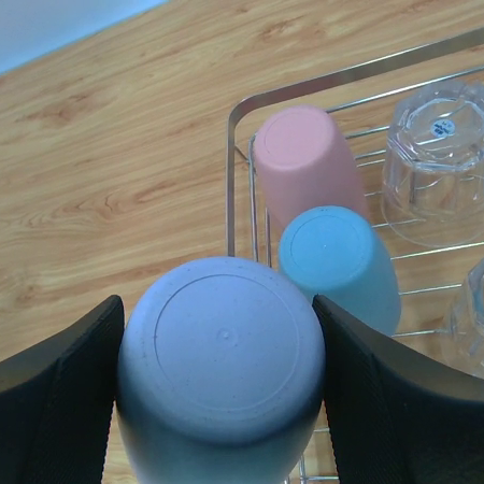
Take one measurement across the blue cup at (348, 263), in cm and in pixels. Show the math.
Real span ≈ 7.6 cm
Edges: (282, 233), (397, 285)
Span in pixels = sqrt((397 - 282)^2 + (285 - 233)^2) = 126 px
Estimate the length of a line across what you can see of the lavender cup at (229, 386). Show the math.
Real span ≈ 5.4 cm
Edges: (118, 386), (322, 386)
Span in pixels = 322 - 118 = 204 px
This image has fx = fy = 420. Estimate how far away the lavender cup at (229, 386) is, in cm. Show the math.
Distance = focal length * real span / span in pixels = 420 * 5.4 / 204 = 11.1 cm
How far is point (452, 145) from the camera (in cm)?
24.2
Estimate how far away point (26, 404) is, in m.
0.075
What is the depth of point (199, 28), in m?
0.562
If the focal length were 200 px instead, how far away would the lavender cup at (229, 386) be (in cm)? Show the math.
Distance = focal length * real span / span in pixels = 200 * 5.4 / 204 = 5.3 cm
